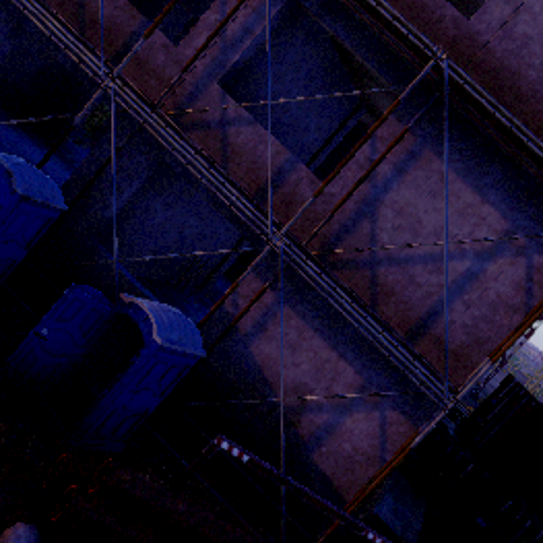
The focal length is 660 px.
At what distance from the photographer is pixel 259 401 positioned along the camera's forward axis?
12.8m

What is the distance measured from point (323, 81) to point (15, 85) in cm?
1026

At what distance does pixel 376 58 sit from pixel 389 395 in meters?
6.36

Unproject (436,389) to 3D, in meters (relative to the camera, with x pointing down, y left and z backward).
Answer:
(1.91, -2.72, -10.30)

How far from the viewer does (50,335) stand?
1049 centimetres

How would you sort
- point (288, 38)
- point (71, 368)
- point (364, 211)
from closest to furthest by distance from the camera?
point (71, 368)
point (364, 211)
point (288, 38)

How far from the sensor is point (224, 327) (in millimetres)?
13312

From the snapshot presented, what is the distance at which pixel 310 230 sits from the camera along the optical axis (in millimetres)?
12950

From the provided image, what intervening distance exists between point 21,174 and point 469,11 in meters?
14.2

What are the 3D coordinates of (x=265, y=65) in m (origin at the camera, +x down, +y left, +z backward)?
(-4.45, -0.04, -15.41)

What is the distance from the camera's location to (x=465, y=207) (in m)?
12.1

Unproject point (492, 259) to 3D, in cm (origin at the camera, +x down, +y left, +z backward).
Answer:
(-23, -415, -1187)

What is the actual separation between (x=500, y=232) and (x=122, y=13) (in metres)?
8.59

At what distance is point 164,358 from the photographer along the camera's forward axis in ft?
34.2

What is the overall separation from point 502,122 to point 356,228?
10.8 ft

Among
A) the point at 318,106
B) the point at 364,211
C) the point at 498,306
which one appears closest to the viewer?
the point at 498,306

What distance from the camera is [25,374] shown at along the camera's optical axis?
1060cm

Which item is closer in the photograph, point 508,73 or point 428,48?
point 428,48

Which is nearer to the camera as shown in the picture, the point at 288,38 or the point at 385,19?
the point at 385,19

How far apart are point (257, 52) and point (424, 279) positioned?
618 centimetres

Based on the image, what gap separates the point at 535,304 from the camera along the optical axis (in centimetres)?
1156

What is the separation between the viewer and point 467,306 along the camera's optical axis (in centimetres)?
1193
